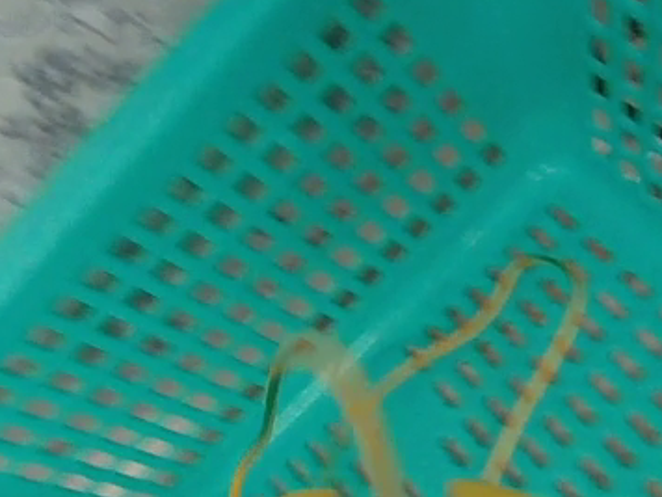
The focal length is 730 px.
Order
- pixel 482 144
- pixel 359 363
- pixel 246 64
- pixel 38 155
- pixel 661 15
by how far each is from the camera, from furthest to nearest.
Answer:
pixel 359 363, pixel 482 144, pixel 38 155, pixel 246 64, pixel 661 15

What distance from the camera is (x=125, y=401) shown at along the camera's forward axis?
0.21 metres

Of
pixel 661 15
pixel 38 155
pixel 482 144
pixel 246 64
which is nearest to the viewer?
pixel 661 15

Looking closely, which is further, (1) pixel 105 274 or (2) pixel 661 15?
(1) pixel 105 274

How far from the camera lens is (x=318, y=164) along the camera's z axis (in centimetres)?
19.4

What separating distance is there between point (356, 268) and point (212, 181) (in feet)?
0.19

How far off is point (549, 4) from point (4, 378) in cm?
16.3

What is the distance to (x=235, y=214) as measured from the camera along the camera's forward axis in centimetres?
19.6

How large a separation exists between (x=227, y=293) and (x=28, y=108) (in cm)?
6.9

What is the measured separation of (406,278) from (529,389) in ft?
0.17

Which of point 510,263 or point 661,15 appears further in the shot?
point 510,263

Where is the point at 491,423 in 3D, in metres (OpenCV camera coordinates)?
(0.047, 0.051, 0.211)

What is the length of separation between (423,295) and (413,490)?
0.196ft

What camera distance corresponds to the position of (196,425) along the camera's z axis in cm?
23.2

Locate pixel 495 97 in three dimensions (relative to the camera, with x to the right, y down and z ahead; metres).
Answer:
(0.046, -0.042, 0.200)

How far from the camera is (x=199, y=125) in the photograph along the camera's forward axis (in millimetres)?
173

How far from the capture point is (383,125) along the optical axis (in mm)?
195

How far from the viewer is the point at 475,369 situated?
219 mm

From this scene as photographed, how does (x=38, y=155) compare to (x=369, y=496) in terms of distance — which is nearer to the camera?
(x=38, y=155)

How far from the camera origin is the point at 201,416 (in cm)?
23.1

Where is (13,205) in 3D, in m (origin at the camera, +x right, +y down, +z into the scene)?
(-0.082, -0.011, 0.195)

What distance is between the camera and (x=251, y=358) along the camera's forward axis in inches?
8.88

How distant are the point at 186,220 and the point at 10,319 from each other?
4.8 centimetres
